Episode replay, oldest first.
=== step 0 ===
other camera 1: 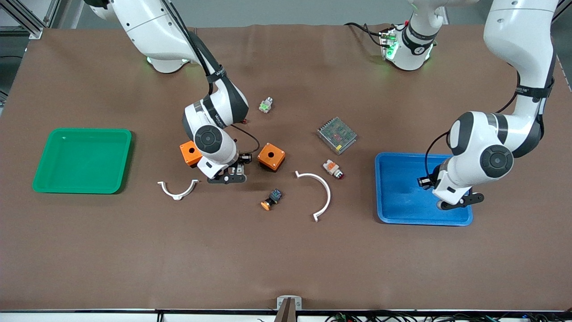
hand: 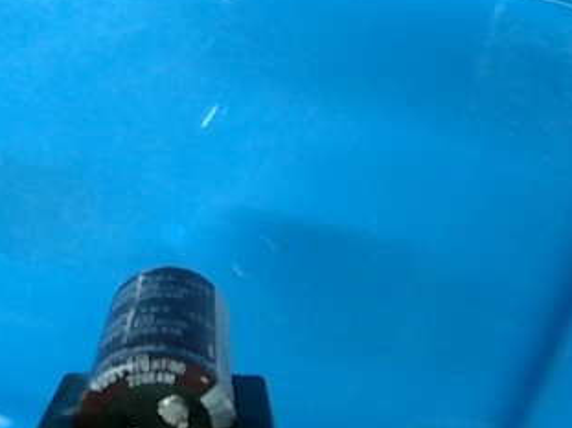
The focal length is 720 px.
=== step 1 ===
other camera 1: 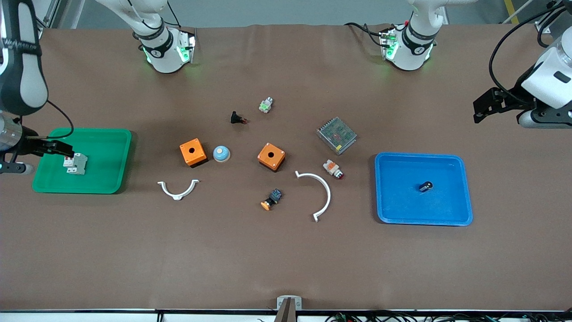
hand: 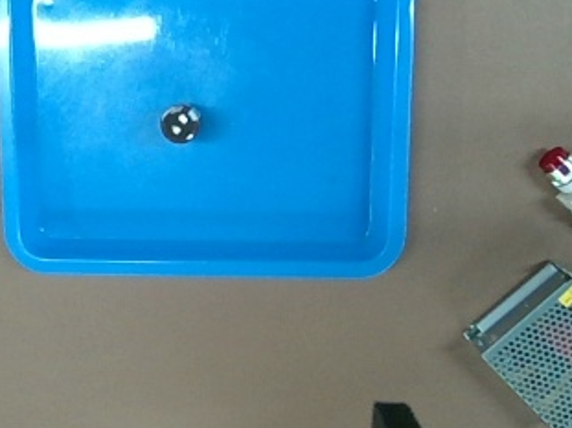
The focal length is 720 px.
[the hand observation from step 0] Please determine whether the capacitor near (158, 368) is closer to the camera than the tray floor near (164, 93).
Yes
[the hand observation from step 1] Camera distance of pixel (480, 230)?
Approx. 634mm
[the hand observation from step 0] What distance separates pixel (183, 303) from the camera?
Approx. 155mm
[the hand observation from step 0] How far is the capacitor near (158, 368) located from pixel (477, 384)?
Approx. 170mm
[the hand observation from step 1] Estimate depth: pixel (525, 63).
Approx. 607mm
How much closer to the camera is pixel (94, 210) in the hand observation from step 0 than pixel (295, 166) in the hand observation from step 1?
367mm
